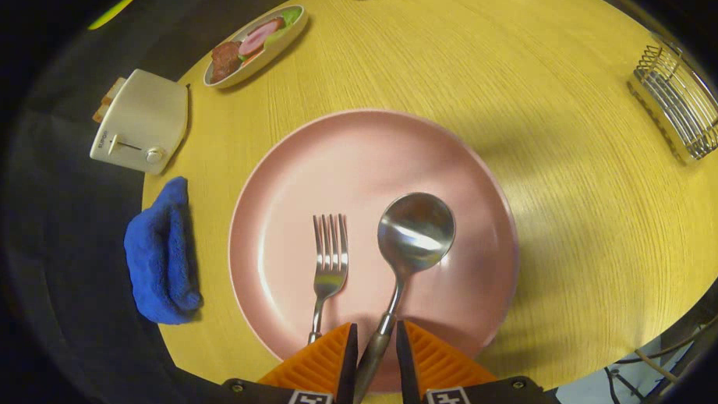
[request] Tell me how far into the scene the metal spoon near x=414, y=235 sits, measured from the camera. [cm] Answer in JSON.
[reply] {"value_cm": 14.4}
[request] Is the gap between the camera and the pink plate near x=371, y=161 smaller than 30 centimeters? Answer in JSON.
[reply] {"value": true}
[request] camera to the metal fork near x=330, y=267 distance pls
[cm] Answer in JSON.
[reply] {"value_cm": 16.6}
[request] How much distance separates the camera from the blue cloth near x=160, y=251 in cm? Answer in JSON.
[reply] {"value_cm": 21.2}
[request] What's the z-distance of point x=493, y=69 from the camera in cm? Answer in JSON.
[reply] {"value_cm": 16.1}
